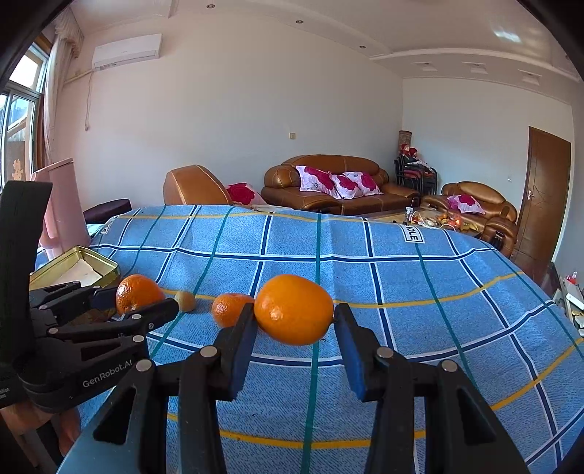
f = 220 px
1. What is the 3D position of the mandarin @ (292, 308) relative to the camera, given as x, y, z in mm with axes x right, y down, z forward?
(-1, 26, 99)
